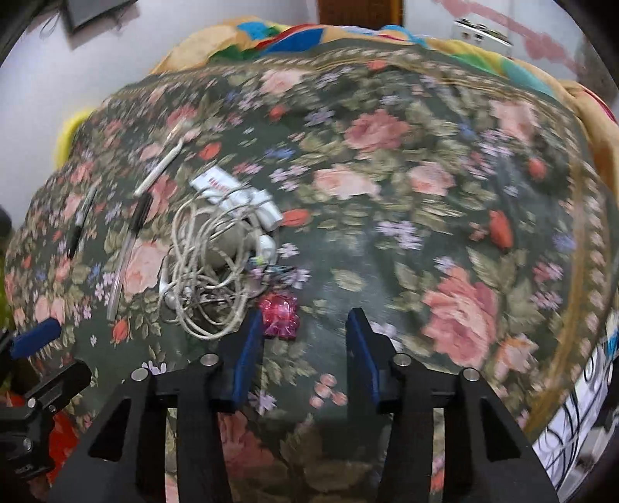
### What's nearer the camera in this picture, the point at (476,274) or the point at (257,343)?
The point at (257,343)

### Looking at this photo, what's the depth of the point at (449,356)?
4.0 inches

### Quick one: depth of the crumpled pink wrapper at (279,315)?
5.0 inches

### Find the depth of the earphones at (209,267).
5.4 inches

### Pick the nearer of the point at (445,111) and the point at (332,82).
The point at (445,111)

